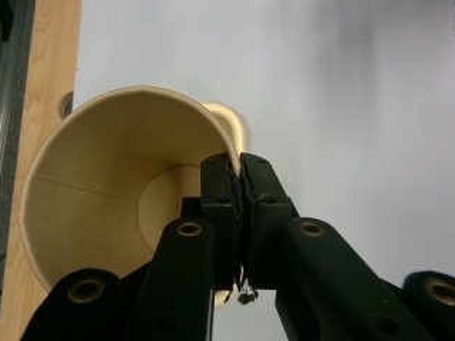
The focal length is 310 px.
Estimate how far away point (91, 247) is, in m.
0.139
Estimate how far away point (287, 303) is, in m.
0.076
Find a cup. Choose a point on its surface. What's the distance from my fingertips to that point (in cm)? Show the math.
Where the fingertips would meet: pixel (229, 191), depth ≈ 11.4 cm
Cup: pixel (122, 186), depth ≈ 17.0 cm
Ahead = object depth - fingertip depth = 17.0 - 11.4 = 5.6 cm
Right of the fingertips ≈ -5.4 cm
Down from the fingertips ≈ 0.1 cm
Total distance = sqrt(ahead^2 + right^2 + down^2) = sqrt(5.6^2 + (-5.4)^2 + 0.1^2) = 7.8 cm
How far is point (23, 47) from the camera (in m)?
1.400
